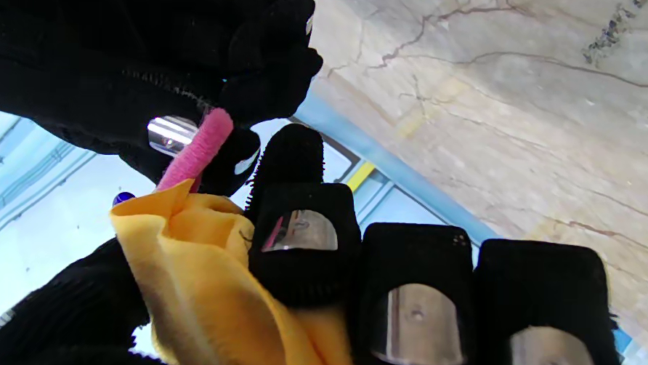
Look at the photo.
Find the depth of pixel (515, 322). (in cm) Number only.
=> 8
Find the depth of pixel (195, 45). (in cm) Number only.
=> 16
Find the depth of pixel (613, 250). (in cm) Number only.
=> 26
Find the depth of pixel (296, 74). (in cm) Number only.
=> 15
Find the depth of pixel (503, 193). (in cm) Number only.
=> 34
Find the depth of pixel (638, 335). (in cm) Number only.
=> 34
